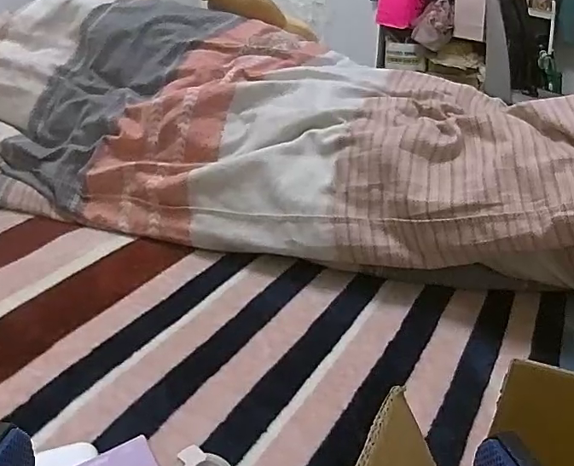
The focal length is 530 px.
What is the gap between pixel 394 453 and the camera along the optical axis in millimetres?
167

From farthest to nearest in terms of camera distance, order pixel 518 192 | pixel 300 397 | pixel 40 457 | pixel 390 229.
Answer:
1. pixel 390 229
2. pixel 518 192
3. pixel 300 397
4. pixel 40 457

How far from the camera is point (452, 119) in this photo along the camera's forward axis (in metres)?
0.52

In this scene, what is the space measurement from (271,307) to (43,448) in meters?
0.25

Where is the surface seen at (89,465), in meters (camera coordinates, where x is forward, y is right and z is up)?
(0.273, -0.115, -0.136)

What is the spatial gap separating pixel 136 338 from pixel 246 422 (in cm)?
13.3

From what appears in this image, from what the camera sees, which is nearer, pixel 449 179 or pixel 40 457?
pixel 40 457

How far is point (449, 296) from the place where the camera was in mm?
533

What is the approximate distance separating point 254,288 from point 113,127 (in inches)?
10.99

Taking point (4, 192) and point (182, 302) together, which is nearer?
point (182, 302)

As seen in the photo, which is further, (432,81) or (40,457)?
(432,81)

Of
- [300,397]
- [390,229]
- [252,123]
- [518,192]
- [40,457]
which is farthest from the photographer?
[252,123]

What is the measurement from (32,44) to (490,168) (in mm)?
682

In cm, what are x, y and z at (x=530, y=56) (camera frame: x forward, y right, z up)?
(180.1, 94.4, 69.4)

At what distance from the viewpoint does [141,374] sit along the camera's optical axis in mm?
395

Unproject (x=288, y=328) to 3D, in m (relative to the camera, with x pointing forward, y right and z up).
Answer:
(0.468, 0.002, -0.086)

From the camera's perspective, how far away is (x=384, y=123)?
561 millimetres

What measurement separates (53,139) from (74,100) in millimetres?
65

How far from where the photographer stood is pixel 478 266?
533 mm

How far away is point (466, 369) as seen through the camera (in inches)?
16.94

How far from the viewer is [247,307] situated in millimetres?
490

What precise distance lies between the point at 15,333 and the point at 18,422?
0.11 m

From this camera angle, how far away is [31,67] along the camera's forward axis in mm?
702
